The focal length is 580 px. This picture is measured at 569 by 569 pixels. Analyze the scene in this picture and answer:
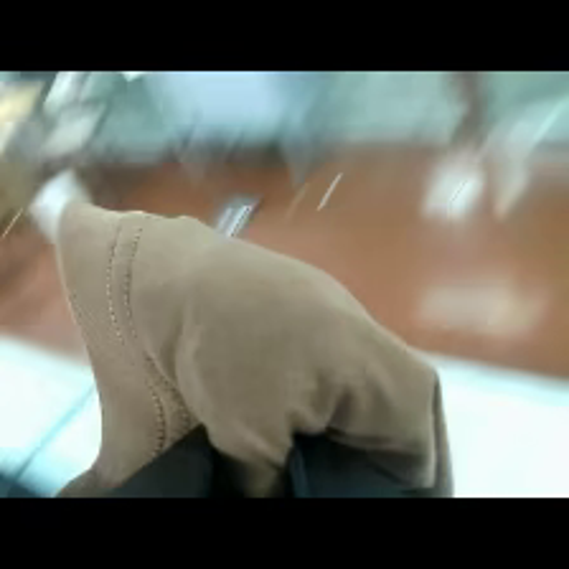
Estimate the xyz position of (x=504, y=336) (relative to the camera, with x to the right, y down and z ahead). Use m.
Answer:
(0.359, 0.029, 0.815)

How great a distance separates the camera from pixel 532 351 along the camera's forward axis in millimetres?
779

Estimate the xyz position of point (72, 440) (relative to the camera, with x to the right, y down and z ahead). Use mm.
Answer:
(-281, 201, 938)

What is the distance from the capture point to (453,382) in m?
0.781

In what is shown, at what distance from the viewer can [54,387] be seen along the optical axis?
1.056 meters

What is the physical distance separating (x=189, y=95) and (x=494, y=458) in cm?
121.0

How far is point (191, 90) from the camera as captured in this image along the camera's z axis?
1521 mm

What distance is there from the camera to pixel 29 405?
1.041 m

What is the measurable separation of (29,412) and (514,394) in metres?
0.780

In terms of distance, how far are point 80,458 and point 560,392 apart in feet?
2.237

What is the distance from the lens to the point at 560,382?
72.9 cm

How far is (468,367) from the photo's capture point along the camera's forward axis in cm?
79.3

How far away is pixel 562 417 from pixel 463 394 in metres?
0.115

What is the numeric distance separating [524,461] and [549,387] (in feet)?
0.376

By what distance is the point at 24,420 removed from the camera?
101.5 cm

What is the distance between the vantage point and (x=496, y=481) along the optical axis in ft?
2.159

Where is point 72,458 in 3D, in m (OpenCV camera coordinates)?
(-0.273, 0.223, 0.910)

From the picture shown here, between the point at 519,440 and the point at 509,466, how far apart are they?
0.038 m
